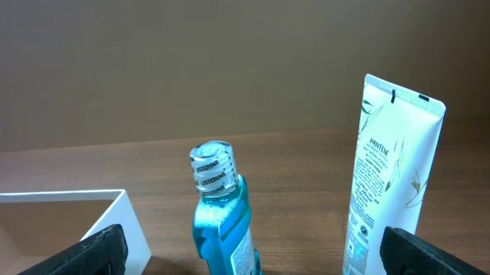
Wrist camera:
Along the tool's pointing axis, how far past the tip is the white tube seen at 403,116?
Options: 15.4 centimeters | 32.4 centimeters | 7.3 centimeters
7.3 centimeters
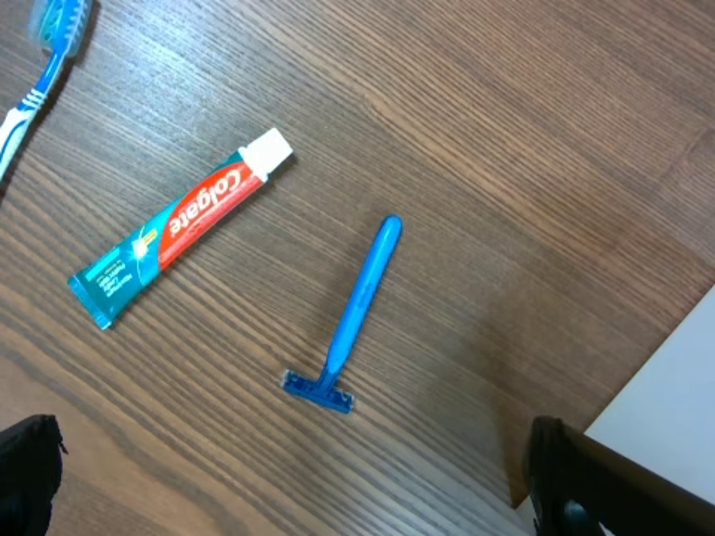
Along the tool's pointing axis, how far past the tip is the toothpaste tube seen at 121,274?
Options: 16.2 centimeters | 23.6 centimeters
16.2 centimeters
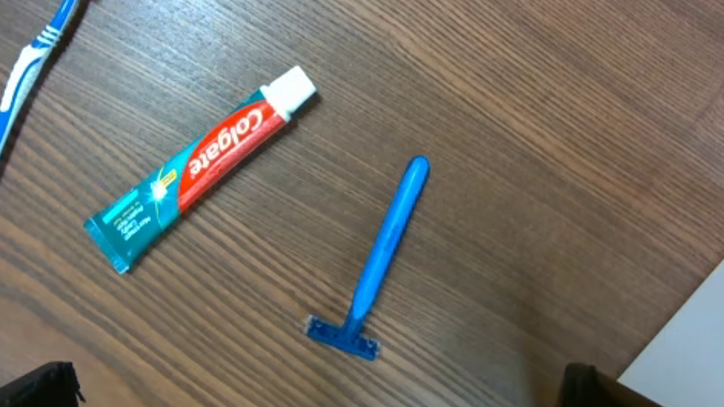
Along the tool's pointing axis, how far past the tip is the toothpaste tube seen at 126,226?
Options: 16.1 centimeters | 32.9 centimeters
16.1 centimeters
